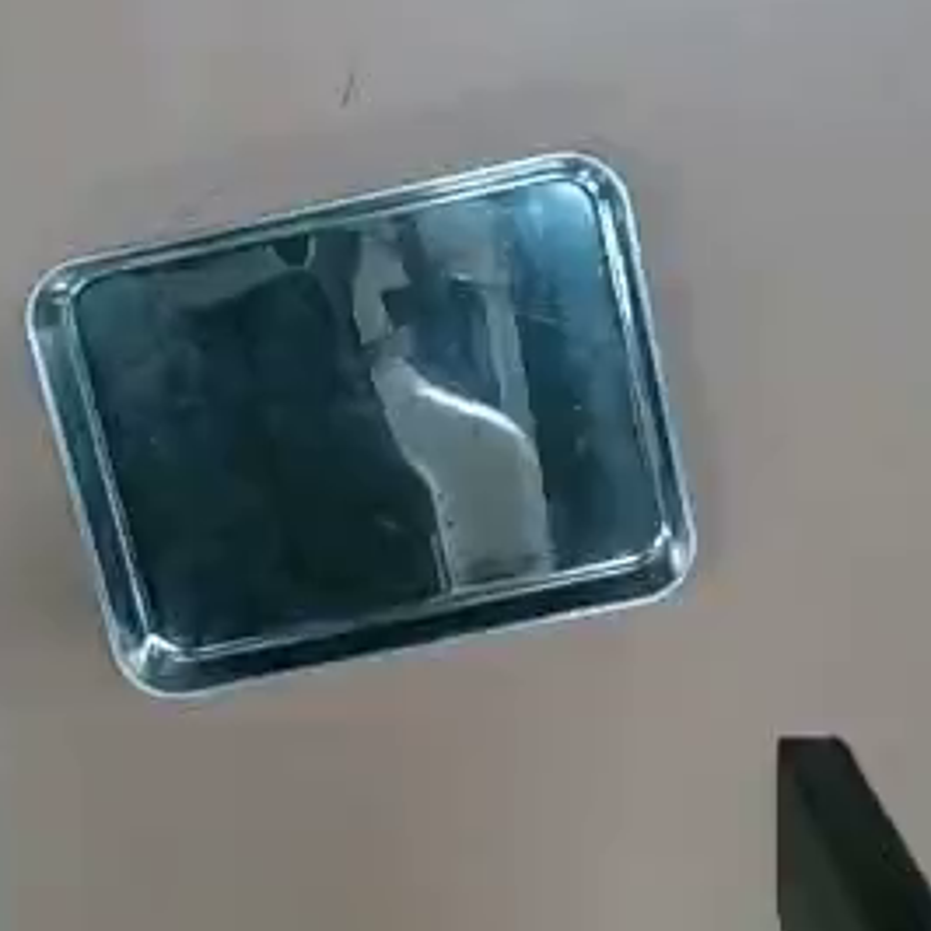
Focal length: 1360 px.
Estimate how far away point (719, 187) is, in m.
0.595
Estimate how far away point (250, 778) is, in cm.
63.3
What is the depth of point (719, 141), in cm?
59.2
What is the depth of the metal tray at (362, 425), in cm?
60.5
